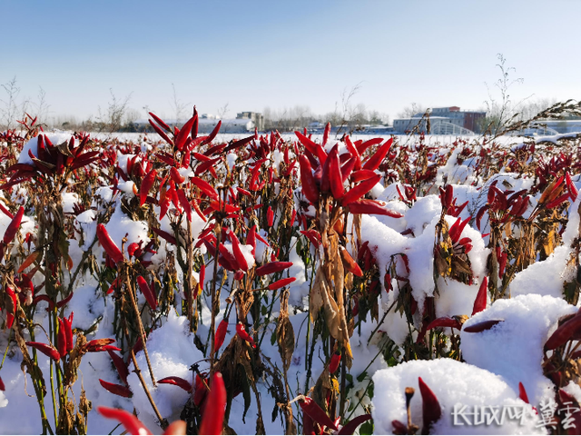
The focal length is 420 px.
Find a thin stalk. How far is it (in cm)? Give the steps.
Position in the image: (215, 300)
Endpoints: (210, 376), (221, 214)
Size in the image = √((221 − 210)² + (376 − 214)²) = 162 px
Actual size ≈ 21.0 cm
Distance from the camera = focal length × actual size / size in the image = 420 × 21.0 / 162 = 54.4 cm
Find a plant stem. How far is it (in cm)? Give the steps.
Position in the image: (140, 329)
Endpoints: (126, 274), (154, 386)
Size in the image = √((154 − 126)² + (386 − 274)²) = 115 px
Actual size ≈ 14.3 cm
Distance from the camera = focal length × actual size / size in the image = 420 × 14.3 / 115 = 52.2 cm
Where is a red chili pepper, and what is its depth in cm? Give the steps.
Position in the image: (371, 208)
Endpoints: (348, 204), (402, 215)
Size in the image = √((402 − 348)² + (215 − 204)²) = 55 px
Actual size ≈ 5.6 cm
Distance from the camera = focal length × actual size / size in the image = 420 × 5.6 / 55 = 42.8 cm
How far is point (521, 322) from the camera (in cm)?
40.4
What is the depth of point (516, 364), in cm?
38.8
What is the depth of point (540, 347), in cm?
38.5
